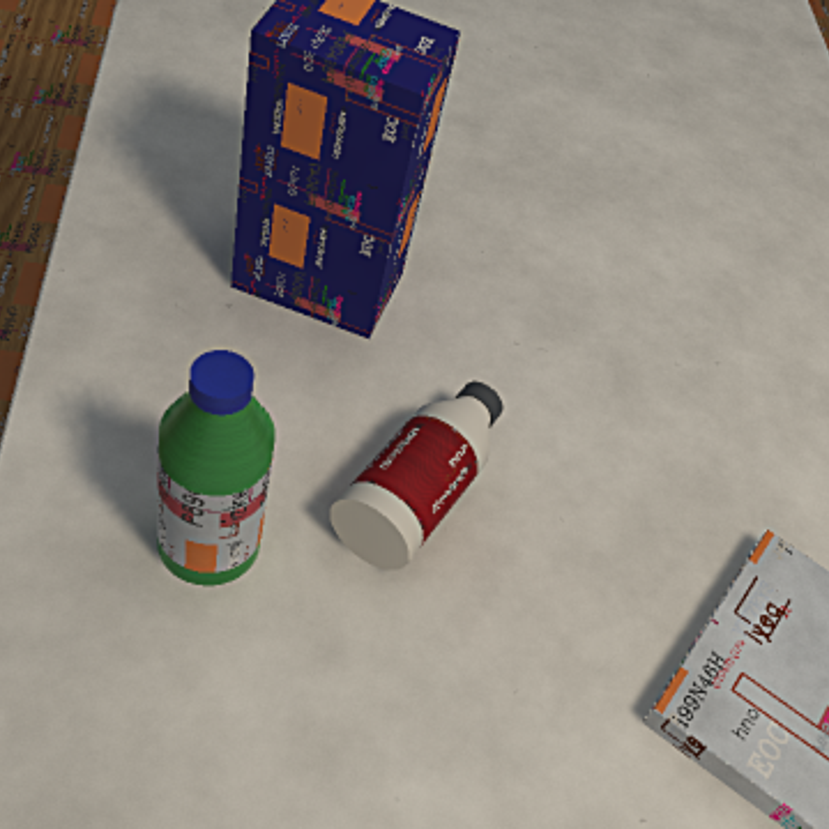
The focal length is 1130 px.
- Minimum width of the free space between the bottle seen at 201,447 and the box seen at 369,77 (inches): 6 inches
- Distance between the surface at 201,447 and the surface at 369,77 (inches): 9 inches
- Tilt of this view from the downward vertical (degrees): 39 deg
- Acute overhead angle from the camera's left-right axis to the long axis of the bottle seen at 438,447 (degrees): 57 deg
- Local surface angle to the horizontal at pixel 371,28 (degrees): 0 deg
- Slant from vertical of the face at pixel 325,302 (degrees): 0 deg
